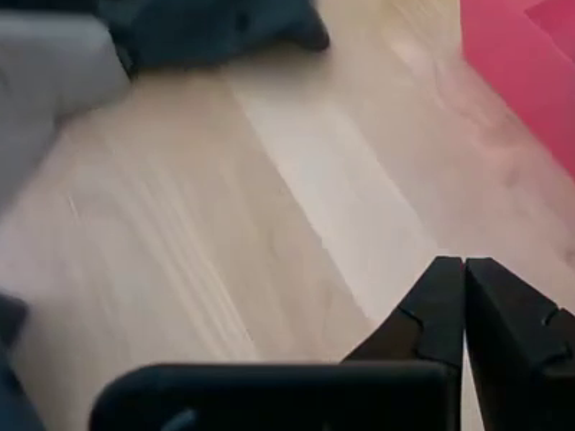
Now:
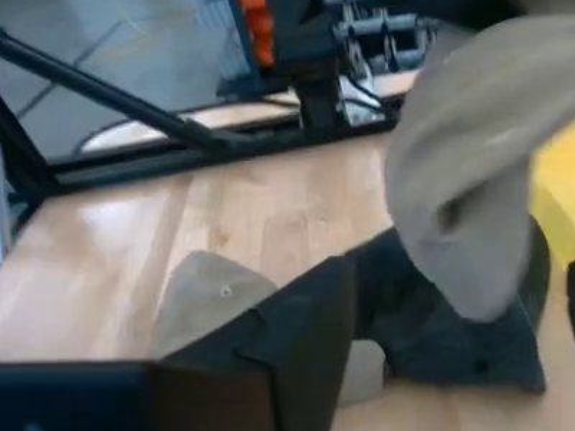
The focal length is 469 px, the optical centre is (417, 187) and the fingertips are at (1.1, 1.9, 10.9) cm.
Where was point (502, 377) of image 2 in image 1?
[268, 30]
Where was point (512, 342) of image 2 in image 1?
out of view
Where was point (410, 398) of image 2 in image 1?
[168, 87]
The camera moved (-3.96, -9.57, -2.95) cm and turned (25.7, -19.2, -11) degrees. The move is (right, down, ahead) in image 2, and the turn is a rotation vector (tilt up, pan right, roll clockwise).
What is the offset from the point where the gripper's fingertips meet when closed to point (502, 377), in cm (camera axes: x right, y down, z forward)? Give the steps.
Same point in image 1: (268, 30)
Lens distortion: small
With the camera's turn undone = (268, 30) rotated by (-25.7, 19.2, 11) degrees = (445, 240)
Parallax in y = 240 - 377 = -137 px
Pixels from centre = 240 - 187 = 53 px
Depth = (focal length * move down - pixels from centre * move ahead) / parallax = (469 * (-9.57) - 53 * (-2.95)) / (-137) = (-4488.33 - (-156.35)) / (-137) = -4331.98 / (-137) = 31.6 cm
Right of the camera = (x - centre x) * depth / focal length = (502 - 417) * 31.6 / 469 = 5.7 cm
Down from the camera = (y - centre y) * depth / focal length = (377 - 187) * 31.6 / 469 = 12.8 cm
From the fingertips = (right, down, depth) - fingertips = (5.7, 12.8, 31.6) - (1.1, 1.9, 10.9) = (4.6, 10.9, 20.7) cm
Between the fingers? no
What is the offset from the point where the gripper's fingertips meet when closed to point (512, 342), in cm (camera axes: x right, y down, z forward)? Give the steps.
Same point in image 1: out of view, so can't triangulate
Depth by eye ~ 31.4 cm
Right of the camera = (x - centre x) * depth / focal length = (512 - 417) * 31.4 / 469 = 6.4 cm
Down from the camera = (y - centre y) * depth / focal length = (342 - 187) * 31.4 / 469 = 10.4 cm
From the fingertips = (right, down, depth) - fingertips = (6.4, 10.4, 31.4) - (1.1, 1.9, 10.9) = (5.3, 8.5, 20.5) cm
Between the fingers? no
